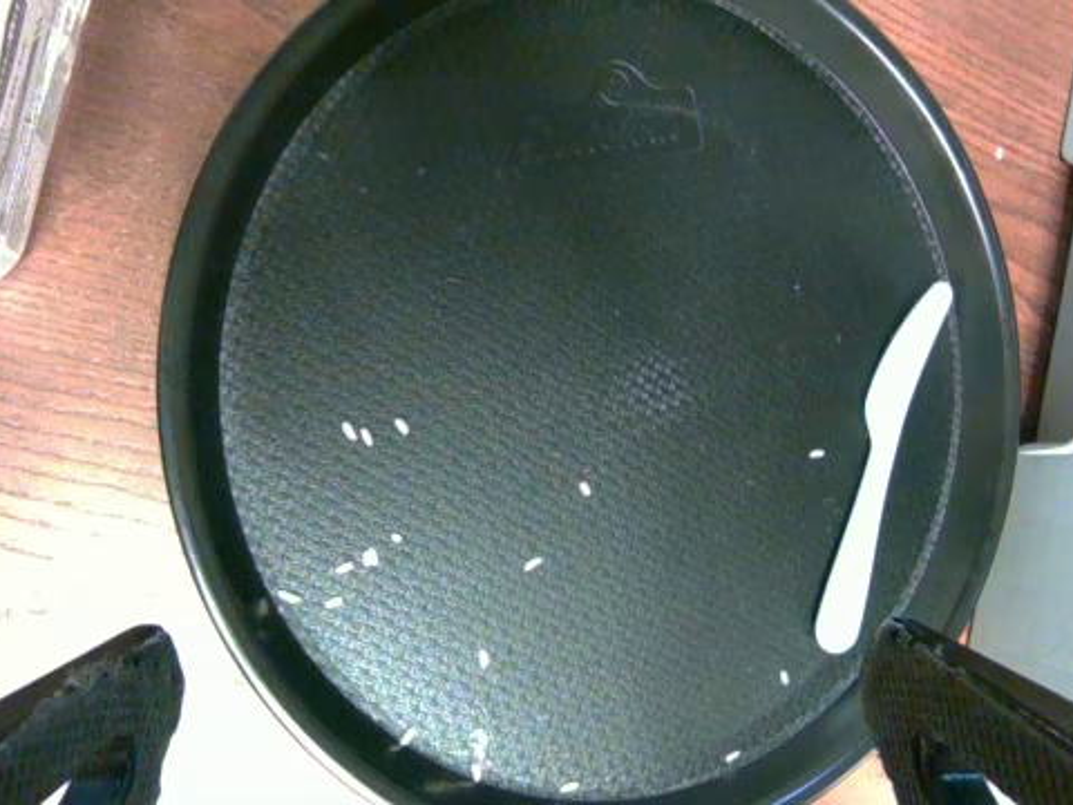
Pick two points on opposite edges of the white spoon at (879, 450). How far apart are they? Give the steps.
Physical span ~ 16.6 cm
Opposite edges: (825, 649), (923, 295)
Span in the image = sqrt((923 - 825)**2 + (649 - 295)**2) = 367 px
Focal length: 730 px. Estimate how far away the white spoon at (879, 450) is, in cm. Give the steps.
Distance from the camera = focal length * physical span / span in the image = 730 * 16.6 / 367 = 33.0 cm
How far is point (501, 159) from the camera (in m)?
0.270
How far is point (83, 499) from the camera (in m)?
0.227
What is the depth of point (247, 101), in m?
0.224
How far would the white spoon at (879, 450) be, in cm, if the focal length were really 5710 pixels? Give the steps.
Distance from the camera = focal length * physical span / span in the image = 5710 * 16.6 / 367 = 258.3 cm
